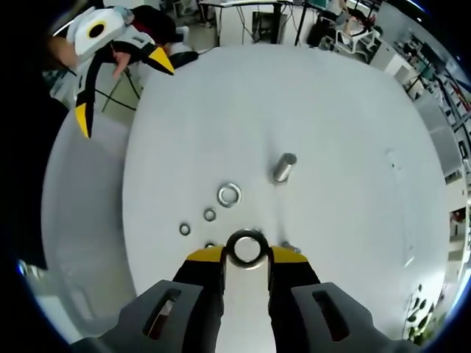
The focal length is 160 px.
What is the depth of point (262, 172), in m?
0.24
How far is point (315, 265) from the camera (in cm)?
19.3
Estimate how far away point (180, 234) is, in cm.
21.2
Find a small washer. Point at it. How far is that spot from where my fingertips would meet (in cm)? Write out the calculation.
Where the fingertips would meet: pixel (245, 251), depth ≈ 12.5 cm
Small washer: pixel (228, 187), depth ≈ 23.1 cm
Forward = object depth - fingertip depth = 23.1 - 12.5 = 10.6 cm
Right of the fingertips ≈ -2.3 cm
Down from the fingertips ≈ -5.1 cm
Straight-line distance = sqrt(forward^2 + right^2 + down^2) = sqrt(10.6^2 + (-2.3)^2 + (-5.1)^2) = 12.0 cm
